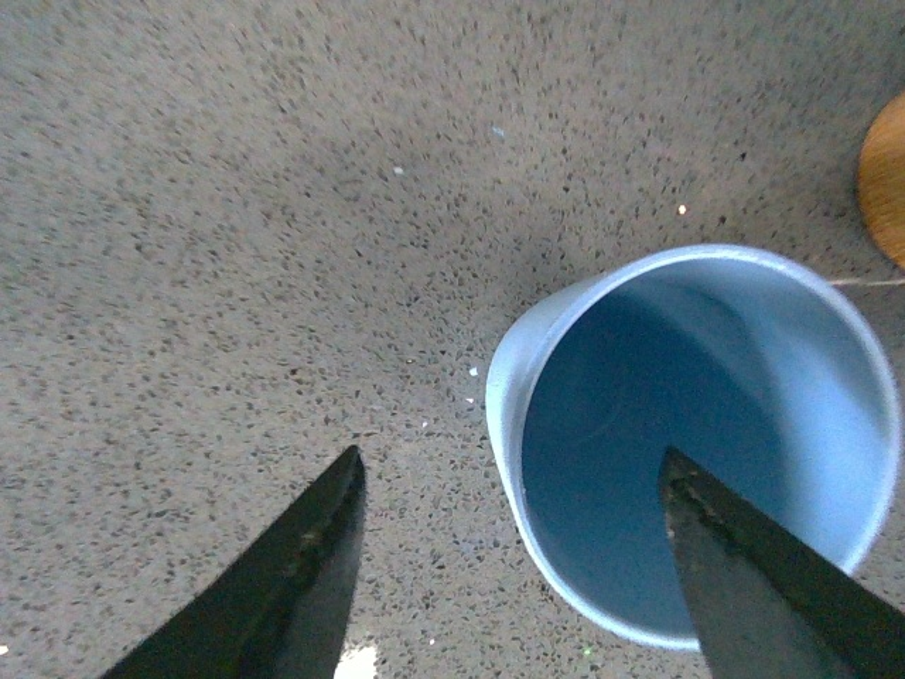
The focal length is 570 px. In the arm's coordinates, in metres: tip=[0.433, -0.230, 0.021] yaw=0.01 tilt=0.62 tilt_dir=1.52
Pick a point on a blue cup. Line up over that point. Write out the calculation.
Blue cup: pixel (717, 352)
Going straight down, the gripper lands at: (499, 465)
Error right in the picture ≈ 0.063 m
Error up in the picture ≈ 0.025 m
Picture right, in the arm's axes = (cos(yaw), sin(yaw)) = (cos(0.01), sin(0.01)) = (1.000, 0.010)
Picture up, in the arm's axes = (-sin(yaw), cos(yaw)) = (-0.010, 1.000)
Move = error right × picture right + error up × picture up = 0.063 × (1.000, 0.010) + 0.025 × (-0.010, 1.000) = (0.063, 0.026) m
Goal = tip + move = (0.433, -0.230) + (0.063, 0.026) = (0.496, -0.204) m
Length of the move = √(0.063² + 0.026²) = 0.068 m
Already lined up (within 0.02 m)? 0.068 ≥ 0.02, so no
